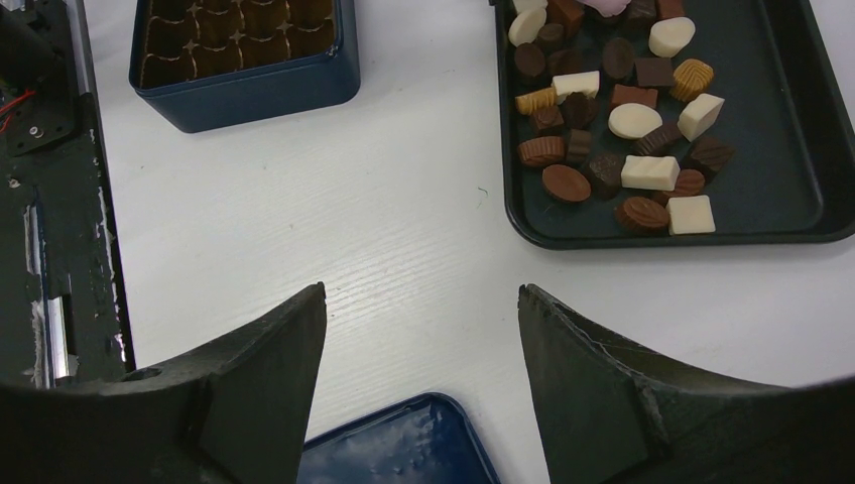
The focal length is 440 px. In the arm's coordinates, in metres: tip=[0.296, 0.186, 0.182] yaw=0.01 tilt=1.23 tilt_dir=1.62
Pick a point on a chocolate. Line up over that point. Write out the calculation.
Chocolate: at (565, 184)
Going straight down, the gripper lands at: (450, 347)
Error right in the picture ~ 0.088 m
Error up in the picture ~ 0.115 m
Picture right, in the arm's axes = (cos(yaw), sin(yaw)) = (cos(0.01), sin(0.01)) = (1.000, 0.010)
Picture up, in the arm's axes = (-sin(yaw), cos(yaw)) = (-0.010, 1.000)
Move = error right * picture right + error up * picture up = 0.088 * (1.000, 0.010) + 0.115 * (-0.010, 1.000) = (0.087, 0.116) m
New position = tip + move = (0.296, 0.186) + (0.087, 0.116) = (0.383, 0.302) m
Distance to move = sqrt(0.087**2 + 0.116**2) = 0.145 m
Lined up before the move (within 0.02 m)? 0.145 >= 0.02, so no
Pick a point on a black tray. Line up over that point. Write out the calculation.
Black tray: at (778, 194)
Going straight down, the gripper lands at: (450, 347)
Error right in the picture ~ 0.242 m
Error up in the picture ~ 0.106 m
Picture right, in the arm's axes = (cos(yaw), sin(yaw)) = (cos(0.01), sin(0.01)) = (1.000, 0.010)
Picture up, in the arm's axes = (-sin(yaw), cos(yaw)) = (-0.010, 1.000)
Move = error right * picture right + error up * picture up = 0.242 * (1.000, 0.010) + 0.106 * (-0.010, 1.000) = (0.241, 0.108) m
New position = tip + move = (0.296, 0.186) + (0.241, 0.108) = (0.537, 0.294) m
Distance to move = sqrt(0.241**2 + 0.108**2) = 0.264 m
Lined up before the move (within 0.02 m)? 0.264 >= 0.02, so no
